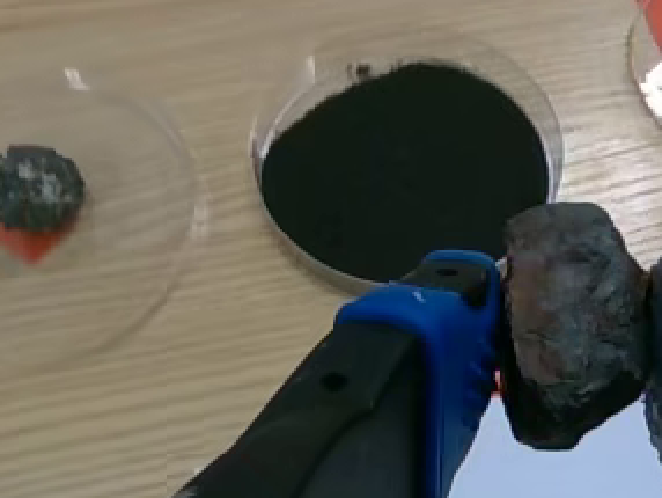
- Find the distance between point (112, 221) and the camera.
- 267 millimetres
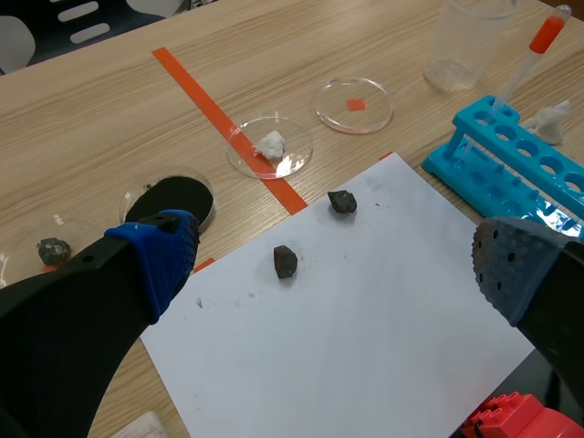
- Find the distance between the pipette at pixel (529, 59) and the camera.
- 264 millimetres
